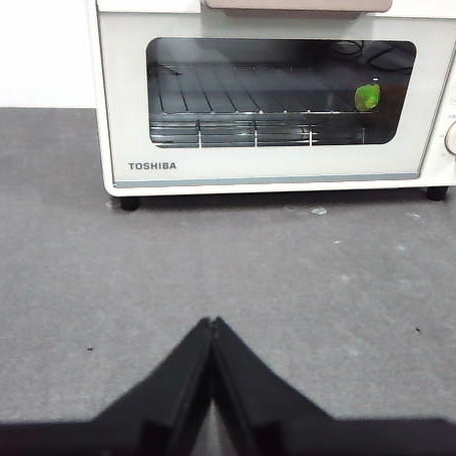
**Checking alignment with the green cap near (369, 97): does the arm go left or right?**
Right

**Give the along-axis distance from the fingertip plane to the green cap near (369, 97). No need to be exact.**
Around 314 millimetres

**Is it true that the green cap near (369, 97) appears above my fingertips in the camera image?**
Yes

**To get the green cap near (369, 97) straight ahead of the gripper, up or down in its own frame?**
Up

